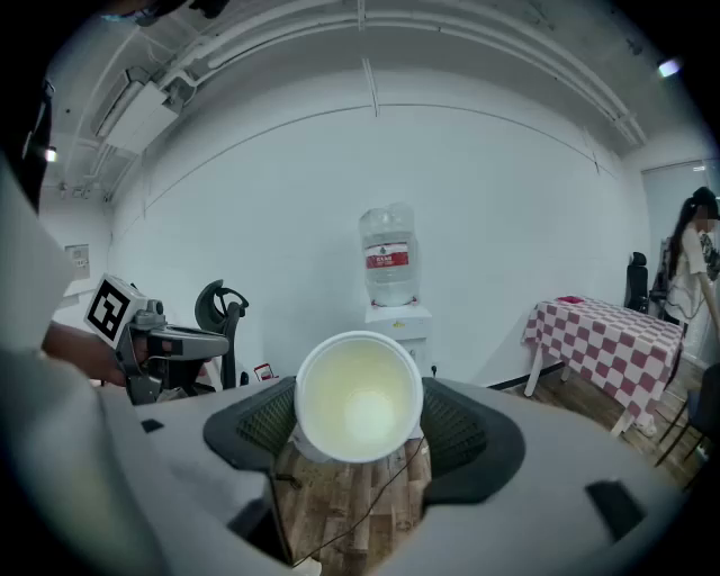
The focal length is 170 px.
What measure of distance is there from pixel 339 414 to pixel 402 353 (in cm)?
5.4

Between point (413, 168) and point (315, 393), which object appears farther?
point (413, 168)

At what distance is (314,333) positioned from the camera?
3.404 feet

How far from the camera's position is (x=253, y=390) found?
6.5 centimetres

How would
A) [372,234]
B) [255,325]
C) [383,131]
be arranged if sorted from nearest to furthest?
[372,234], [383,131], [255,325]

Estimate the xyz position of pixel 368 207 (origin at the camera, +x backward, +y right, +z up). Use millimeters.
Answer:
(-902, 42, 461)

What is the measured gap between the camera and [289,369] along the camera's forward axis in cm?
110.0

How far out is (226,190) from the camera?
0.938 metres

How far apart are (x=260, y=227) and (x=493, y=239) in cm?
145.6

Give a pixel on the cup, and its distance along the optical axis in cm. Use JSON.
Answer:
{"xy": [360, 398], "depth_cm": 9.7}

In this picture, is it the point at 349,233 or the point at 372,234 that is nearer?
the point at 372,234

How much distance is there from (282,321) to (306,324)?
167mm

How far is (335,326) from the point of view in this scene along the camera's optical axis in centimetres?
101.9

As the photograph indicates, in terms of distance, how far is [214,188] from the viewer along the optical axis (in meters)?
0.940

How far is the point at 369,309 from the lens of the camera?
0.822 m

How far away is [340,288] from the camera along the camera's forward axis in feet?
3.220

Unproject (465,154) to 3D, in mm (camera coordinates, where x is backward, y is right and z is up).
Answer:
(-798, 648, 841)

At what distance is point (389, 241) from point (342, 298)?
0.456 metres
